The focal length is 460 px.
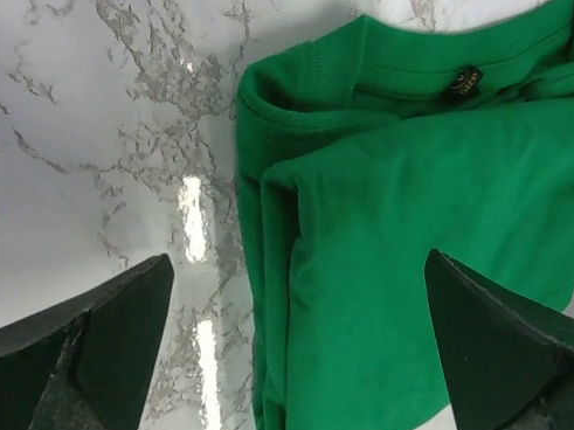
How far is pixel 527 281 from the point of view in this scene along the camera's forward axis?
0.240 metres

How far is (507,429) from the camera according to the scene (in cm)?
8.9

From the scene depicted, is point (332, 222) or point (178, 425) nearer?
point (332, 222)

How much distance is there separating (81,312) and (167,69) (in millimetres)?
77

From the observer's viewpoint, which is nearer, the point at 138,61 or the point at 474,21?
the point at 138,61

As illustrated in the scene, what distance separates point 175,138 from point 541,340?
0.117 meters

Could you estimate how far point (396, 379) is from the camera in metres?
0.206

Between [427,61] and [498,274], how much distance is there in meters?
0.115

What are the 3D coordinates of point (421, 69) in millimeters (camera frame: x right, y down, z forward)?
(53, -58, 178)

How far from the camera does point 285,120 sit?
0.144 m

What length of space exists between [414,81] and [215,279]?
0.111 m

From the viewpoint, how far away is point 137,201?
152 mm

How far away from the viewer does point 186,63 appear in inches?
5.51

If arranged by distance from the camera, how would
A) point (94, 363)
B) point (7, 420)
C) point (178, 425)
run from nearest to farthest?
1. point (7, 420)
2. point (94, 363)
3. point (178, 425)

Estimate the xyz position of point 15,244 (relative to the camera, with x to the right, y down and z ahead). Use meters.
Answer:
(-0.081, 0.009, 0.139)

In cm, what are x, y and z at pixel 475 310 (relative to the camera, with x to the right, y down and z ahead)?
(4.4, 2.2, 10.5)

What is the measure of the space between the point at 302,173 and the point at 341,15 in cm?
6.4

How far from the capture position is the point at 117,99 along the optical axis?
0.443ft

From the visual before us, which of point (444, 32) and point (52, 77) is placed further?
point (444, 32)

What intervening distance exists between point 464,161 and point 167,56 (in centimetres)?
11.0

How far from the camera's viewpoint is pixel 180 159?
0.153 meters

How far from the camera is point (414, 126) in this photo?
0.523ft

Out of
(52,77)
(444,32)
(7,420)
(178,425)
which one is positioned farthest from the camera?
(178,425)
